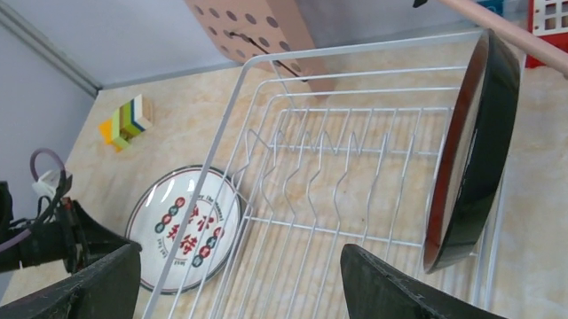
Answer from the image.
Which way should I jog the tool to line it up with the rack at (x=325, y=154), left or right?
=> right
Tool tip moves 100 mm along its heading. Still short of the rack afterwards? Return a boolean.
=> true
